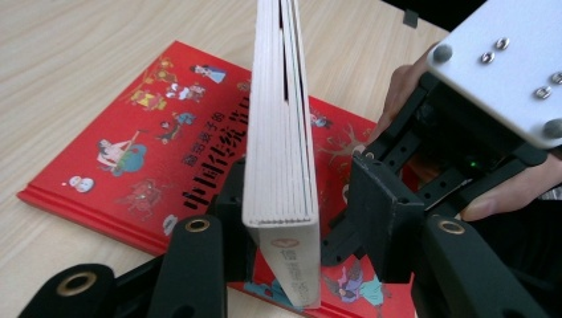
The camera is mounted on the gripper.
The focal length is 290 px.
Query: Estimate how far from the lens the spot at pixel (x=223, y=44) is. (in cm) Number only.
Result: 29.6
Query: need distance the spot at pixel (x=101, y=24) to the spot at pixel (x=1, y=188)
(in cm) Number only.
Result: 17.6
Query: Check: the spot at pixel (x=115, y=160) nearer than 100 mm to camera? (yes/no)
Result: No
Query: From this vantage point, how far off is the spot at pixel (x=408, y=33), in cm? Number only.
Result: 40.3
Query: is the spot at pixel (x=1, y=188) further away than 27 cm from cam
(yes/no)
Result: No
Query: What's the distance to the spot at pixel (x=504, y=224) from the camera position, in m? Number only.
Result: 0.343
